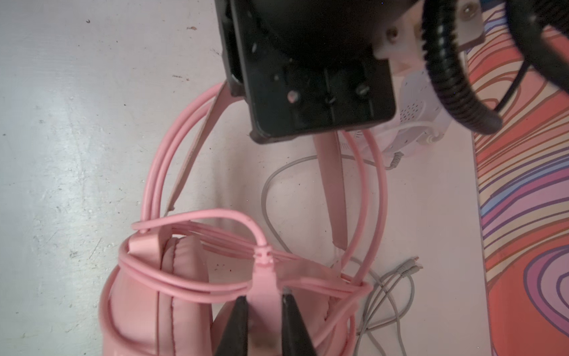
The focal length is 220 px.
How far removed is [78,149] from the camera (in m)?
0.21

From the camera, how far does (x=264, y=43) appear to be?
83 mm

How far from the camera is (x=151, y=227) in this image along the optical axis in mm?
126

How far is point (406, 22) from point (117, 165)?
0.26m

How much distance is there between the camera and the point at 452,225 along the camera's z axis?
409 mm

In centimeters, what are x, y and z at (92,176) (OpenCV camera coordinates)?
(-19.4, -0.2, 20.9)

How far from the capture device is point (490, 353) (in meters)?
0.44

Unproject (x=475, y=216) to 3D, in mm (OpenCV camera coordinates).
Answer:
(340, 65, 434)

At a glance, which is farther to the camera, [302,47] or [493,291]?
[493,291]

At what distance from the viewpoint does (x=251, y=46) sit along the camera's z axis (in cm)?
8.1

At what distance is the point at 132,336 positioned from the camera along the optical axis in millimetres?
100

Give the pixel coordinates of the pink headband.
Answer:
(332,194)

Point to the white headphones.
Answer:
(412,119)

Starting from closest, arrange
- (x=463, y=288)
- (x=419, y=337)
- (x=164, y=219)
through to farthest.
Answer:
(x=164, y=219) → (x=419, y=337) → (x=463, y=288)

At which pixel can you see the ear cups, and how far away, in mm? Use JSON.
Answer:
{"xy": [152, 293], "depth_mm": 107}

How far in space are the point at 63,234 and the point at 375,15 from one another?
289 mm

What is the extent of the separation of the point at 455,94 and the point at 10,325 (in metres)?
0.36

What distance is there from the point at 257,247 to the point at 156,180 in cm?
8.4

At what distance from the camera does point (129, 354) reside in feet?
0.31

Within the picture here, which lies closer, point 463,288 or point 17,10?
point 17,10
